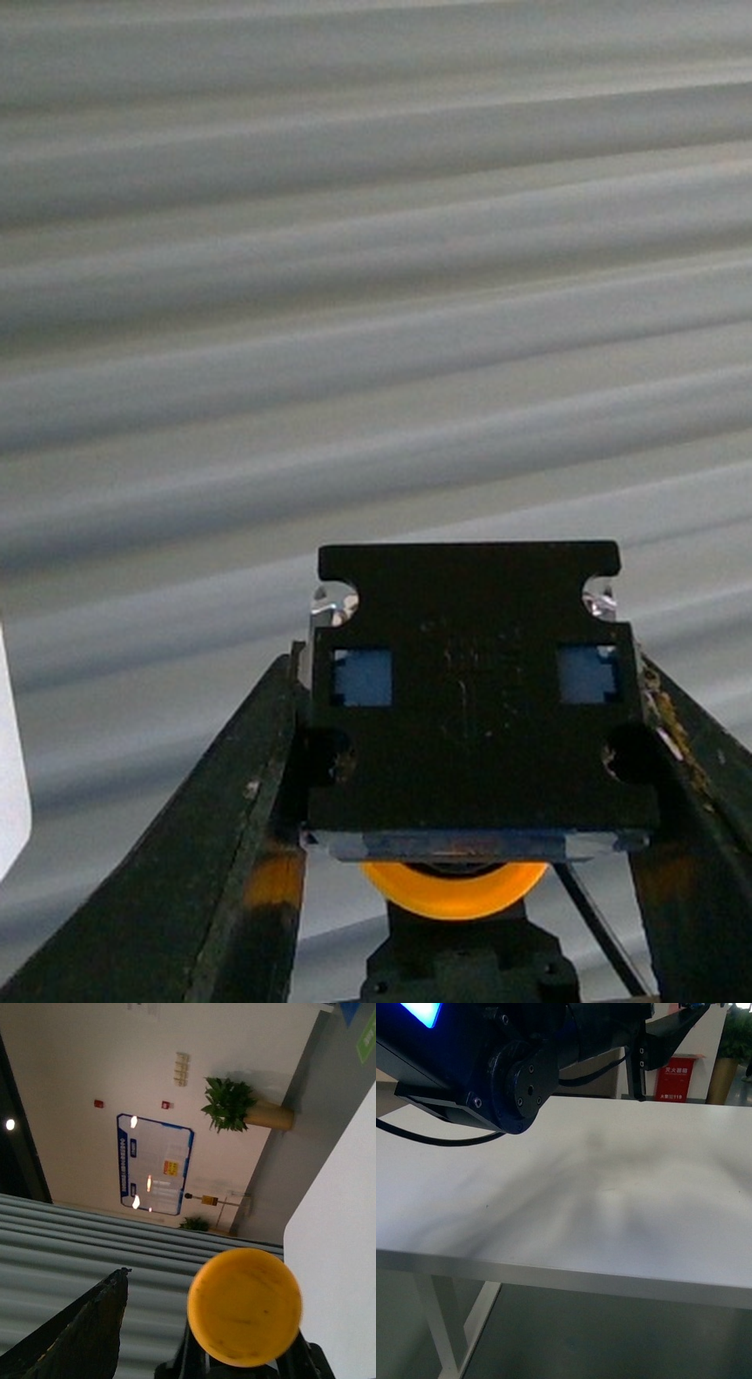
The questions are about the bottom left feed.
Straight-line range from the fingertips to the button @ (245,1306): 1.6 cm.
